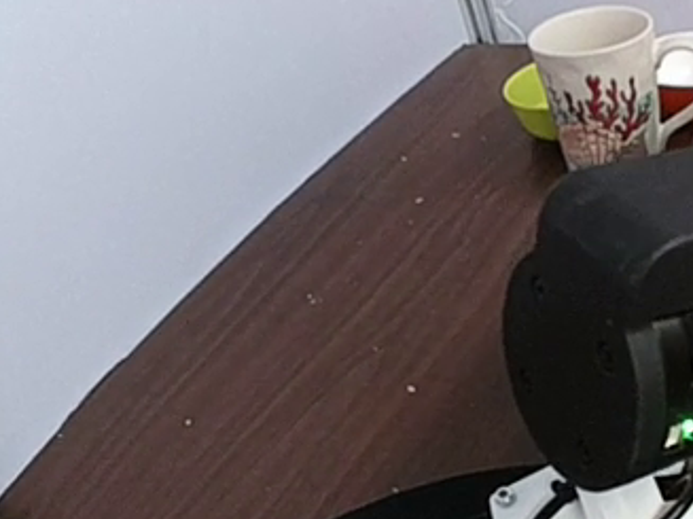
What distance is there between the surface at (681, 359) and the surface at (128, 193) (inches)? Approx. 22.3 in
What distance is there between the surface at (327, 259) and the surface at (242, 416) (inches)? Approx. 6.7 in
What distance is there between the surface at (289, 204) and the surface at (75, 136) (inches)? Approx. 9.2 in
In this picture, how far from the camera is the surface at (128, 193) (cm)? Approx. 62.3 cm
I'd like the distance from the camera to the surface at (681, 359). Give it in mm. Approx. 127 mm
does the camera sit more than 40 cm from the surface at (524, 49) Yes
